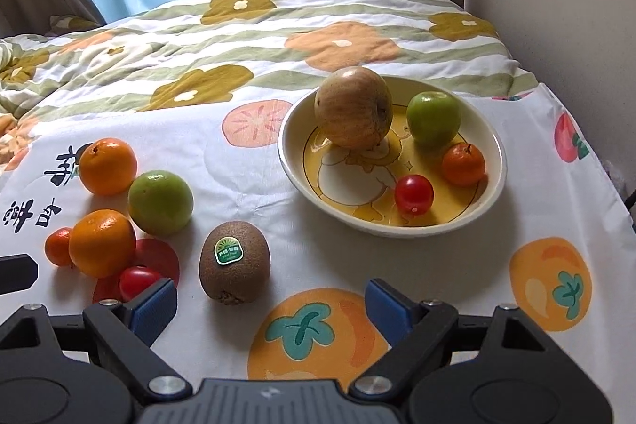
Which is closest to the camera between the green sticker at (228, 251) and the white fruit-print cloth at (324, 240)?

green sticker

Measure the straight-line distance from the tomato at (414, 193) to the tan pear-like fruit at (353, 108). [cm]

8.1

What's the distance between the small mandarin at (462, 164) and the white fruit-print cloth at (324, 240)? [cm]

13.0

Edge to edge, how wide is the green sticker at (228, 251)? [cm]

2.0

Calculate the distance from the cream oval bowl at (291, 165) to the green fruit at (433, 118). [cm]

13.2

